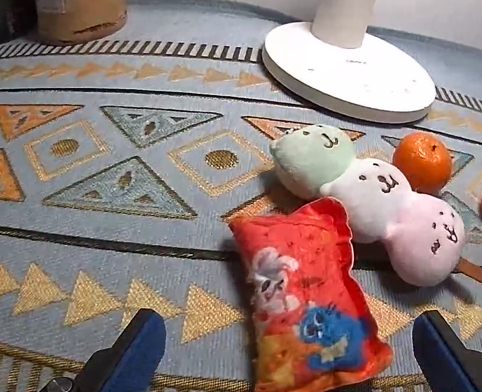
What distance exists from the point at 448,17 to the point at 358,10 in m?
0.15

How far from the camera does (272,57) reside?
269mm

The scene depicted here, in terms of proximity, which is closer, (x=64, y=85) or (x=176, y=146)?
(x=176, y=146)

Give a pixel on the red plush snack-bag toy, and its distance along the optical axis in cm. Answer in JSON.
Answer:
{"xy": [307, 300], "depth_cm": 12.7}

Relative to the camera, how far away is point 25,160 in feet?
0.64

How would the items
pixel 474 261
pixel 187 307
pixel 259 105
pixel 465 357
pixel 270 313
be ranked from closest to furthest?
1. pixel 465 357
2. pixel 270 313
3. pixel 187 307
4. pixel 474 261
5. pixel 259 105

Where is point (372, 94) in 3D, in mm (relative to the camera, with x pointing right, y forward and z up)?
(98, 251, 78)

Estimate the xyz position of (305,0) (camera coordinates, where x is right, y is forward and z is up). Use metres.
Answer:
(0.064, 0.345, 0.214)

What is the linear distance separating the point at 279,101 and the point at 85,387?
22.7cm

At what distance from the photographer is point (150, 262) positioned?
16.0 centimetres

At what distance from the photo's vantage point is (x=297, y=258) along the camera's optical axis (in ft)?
0.46

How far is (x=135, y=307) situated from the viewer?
145 mm

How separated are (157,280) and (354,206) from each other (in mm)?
96

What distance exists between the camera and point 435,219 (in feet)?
0.50

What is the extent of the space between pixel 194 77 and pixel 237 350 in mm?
207

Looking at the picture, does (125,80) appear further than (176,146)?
Yes

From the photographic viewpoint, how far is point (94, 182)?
18.9cm

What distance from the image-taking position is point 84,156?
202 mm
